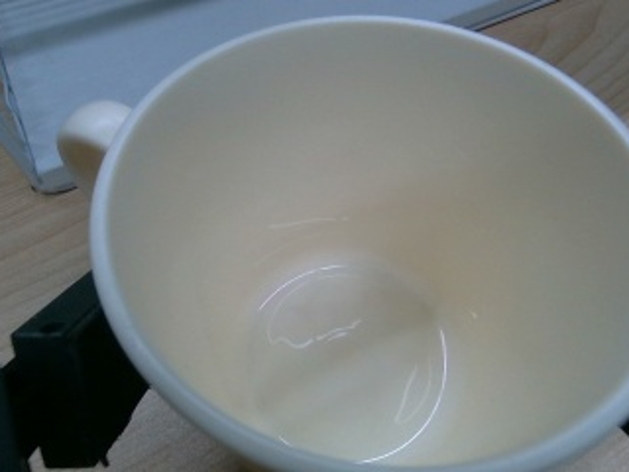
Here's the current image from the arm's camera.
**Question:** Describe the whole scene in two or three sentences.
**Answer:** A cream-coloured cup with a handle fills most of the view, seen from above so that its shiny inside is visible. It is over a light wood-grain surface, with a black part at the lower left. Behind it is a pale, flat object with a clear edge.

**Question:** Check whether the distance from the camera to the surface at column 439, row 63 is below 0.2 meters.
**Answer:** Yes.

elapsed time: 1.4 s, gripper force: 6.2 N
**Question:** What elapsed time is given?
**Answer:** The elapsed time is 1.4 s.

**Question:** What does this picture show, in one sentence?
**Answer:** It shows a close view into a cup that looks empty or nearly so, above a wood-grain surface.

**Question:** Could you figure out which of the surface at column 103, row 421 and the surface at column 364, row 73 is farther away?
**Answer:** The surface at column 364, row 73.

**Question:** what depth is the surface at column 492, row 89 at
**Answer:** 0.087 meters.

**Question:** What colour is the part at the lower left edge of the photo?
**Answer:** Black

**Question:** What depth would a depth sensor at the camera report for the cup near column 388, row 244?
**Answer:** 0.125 meters.

